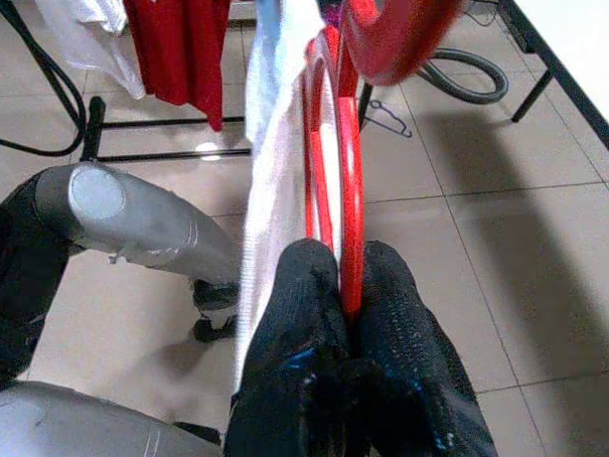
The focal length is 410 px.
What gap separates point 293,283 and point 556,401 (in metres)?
1.11

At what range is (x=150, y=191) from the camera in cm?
46.9

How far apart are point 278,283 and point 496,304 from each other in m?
1.11

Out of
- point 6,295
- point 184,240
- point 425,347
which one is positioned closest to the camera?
point 425,347

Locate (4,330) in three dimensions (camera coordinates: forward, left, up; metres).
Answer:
(0.338, 0.249, -0.085)

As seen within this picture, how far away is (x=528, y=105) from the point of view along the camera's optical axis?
1236 mm

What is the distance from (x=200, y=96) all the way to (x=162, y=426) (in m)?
0.88

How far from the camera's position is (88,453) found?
0.34 meters

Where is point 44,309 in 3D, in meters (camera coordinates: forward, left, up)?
(0.380, 0.243, -0.076)

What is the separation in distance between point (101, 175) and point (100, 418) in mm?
237

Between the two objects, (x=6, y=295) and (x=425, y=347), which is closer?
(x=425, y=347)

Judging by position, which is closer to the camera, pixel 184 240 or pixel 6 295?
pixel 6 295

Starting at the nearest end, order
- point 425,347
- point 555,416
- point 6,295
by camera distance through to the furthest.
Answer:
point 425,347 < point 6,295 < point 555,416

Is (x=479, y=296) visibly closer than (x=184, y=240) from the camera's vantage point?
No

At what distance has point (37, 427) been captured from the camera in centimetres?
31.3

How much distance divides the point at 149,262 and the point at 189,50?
2.199 ft

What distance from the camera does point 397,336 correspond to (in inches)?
2.44

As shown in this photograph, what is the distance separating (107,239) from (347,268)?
42.6 cm

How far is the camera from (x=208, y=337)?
35.95 inches

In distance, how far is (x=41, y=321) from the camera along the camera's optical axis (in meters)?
0.38

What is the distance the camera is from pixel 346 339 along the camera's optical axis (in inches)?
2.66

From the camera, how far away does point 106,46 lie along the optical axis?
2.971 ft

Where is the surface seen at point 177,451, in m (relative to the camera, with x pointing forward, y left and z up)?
(0.434, 0.136, -0.239)
